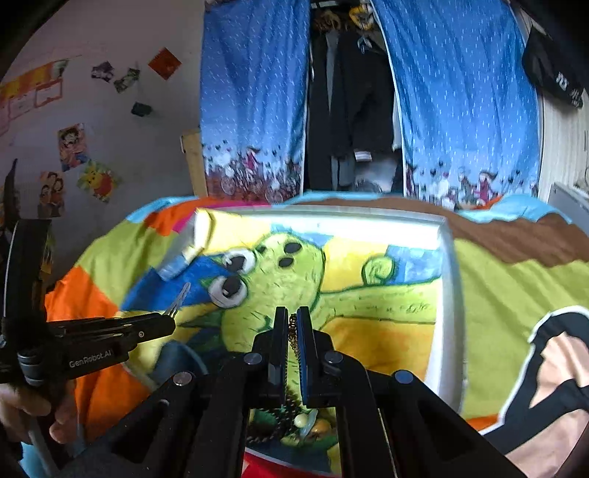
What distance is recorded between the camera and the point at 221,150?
1096mm

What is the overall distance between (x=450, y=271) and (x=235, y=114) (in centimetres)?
111.8

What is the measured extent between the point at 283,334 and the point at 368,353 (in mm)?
122

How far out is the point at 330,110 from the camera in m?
0.807

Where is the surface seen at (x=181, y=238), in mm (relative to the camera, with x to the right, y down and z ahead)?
(-167, -3, 306)

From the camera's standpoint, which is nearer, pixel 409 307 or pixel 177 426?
pixel 177 426

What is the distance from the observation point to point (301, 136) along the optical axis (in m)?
0.898

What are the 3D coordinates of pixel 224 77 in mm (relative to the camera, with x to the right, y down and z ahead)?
(-348, -830, 897)

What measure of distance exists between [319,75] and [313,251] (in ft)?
2.792

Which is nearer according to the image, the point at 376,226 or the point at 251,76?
the point at 376,226

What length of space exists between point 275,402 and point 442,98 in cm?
97.1

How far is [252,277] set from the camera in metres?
0.259

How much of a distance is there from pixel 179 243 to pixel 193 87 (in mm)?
2502

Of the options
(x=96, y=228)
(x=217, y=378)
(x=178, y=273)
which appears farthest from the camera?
(x=96, y=228)

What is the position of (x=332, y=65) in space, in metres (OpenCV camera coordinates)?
(0.156, -0.711, 0.711)

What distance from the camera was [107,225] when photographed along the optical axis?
57.49 inches

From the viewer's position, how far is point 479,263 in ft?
0.660

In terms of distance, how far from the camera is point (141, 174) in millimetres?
1682

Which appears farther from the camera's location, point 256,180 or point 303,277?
point 256,180

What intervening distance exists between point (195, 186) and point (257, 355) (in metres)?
1.652

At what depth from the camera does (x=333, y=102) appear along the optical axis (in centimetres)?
78.7

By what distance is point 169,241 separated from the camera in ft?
1.361

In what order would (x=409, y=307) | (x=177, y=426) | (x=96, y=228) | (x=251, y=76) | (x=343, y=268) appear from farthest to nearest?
1. (x=96, y=228)
2. (x=251, y=76)
3. (x=343, y=268)
4. (x=409, y=307)
5. (x=177, y=426)
